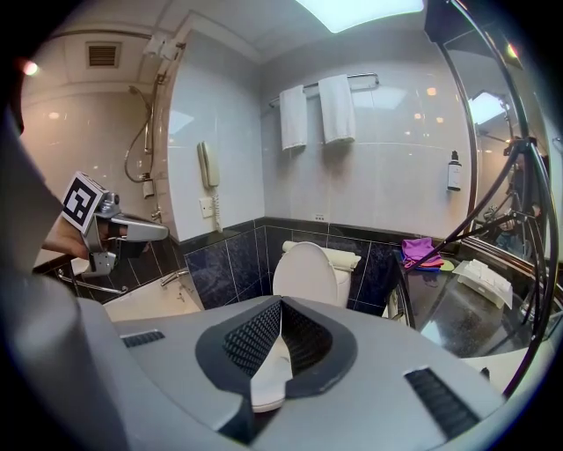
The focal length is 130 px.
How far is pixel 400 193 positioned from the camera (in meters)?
0.467

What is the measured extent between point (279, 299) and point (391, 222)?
671mm

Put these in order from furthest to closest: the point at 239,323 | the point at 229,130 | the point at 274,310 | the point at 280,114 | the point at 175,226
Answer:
1. the point at 280,114
2. the point at 229,130
3. the point at 175,226
4. the point at 274,310
5. the point at 239,323

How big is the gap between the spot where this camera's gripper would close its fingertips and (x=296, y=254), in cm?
54.1

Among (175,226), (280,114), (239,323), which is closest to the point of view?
(239,323)

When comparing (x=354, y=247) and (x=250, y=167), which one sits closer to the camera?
(x=354, y=247)

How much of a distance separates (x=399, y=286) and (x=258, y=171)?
0.957m

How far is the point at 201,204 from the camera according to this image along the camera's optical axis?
554 mm

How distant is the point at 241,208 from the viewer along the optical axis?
2.506 feet

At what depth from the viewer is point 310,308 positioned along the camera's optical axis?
86mm

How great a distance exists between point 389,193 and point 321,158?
1.214ft

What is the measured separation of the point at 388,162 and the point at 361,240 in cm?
39.6

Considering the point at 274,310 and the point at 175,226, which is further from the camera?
the point at 175,226

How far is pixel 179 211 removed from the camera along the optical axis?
48.2 centimetres

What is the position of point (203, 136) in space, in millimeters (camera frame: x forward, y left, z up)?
(494, 369, 435)

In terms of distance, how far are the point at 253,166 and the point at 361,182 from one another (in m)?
0.628

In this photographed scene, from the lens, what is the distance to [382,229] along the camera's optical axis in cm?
55.4

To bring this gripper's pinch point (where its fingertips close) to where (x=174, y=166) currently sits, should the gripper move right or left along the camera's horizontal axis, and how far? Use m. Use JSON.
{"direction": "left", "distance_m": 0.436}

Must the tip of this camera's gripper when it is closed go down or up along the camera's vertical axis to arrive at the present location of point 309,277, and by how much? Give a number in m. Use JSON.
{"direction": "down", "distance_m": 0.172}

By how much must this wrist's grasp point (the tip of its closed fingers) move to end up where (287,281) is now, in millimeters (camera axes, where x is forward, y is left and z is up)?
(564, -32, -218)

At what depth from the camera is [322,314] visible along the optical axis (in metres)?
0.076

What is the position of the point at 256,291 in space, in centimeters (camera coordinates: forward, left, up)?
(98.3, 20.6, -48.3)

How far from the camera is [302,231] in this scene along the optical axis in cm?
80.7

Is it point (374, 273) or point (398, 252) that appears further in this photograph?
point (374, 273)

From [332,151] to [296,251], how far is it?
53.4cm

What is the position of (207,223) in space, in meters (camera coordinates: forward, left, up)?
(0.599, 0.368, 0.032)

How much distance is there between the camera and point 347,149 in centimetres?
54.2
